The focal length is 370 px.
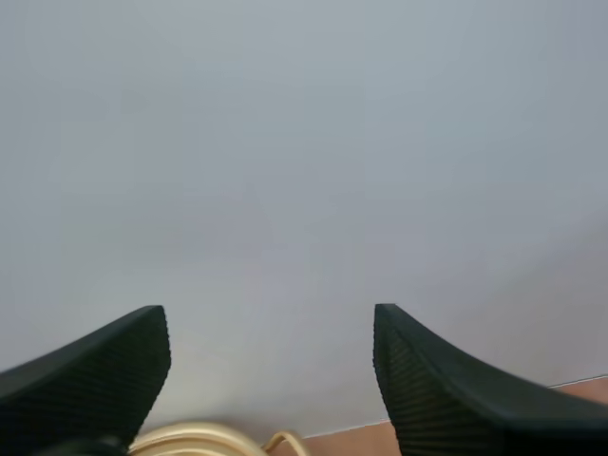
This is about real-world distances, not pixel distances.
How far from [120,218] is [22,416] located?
15.4 cm

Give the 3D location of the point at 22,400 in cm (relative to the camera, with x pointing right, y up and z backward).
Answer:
(-4.9, -3.0, -6.3)

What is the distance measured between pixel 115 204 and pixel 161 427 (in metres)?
0.211

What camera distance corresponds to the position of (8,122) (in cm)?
16.4

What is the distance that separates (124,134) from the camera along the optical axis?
0.583ft

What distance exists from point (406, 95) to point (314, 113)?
0.051 meters

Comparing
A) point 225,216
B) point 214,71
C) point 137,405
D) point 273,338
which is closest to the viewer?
point 137,405

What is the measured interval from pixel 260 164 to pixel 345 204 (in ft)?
0.194

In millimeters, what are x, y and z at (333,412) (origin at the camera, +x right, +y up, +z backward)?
(23, -182, -361)

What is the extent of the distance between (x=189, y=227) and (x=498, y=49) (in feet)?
0.646

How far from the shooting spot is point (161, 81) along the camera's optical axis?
0.168m

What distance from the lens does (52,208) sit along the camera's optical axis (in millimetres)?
190

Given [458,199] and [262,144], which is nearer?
[262,144]

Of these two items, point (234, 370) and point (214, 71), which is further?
point (234, 370)

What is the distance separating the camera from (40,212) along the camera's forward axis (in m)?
0.190

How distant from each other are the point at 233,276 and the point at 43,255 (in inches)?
4.21

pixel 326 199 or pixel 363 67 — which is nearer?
pixel 363 67

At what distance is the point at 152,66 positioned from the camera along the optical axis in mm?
164

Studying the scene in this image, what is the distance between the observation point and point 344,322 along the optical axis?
0.292m

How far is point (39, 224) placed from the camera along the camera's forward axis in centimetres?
19.3

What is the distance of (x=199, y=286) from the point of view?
0.787 ft

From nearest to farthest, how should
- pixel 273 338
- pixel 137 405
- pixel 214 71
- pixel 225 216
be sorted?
pixel 137 405 → pixel 214 71 → pixel 225 216 → pixel 273 338

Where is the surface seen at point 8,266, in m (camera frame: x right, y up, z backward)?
(-0.168, -0.022, -0.203)
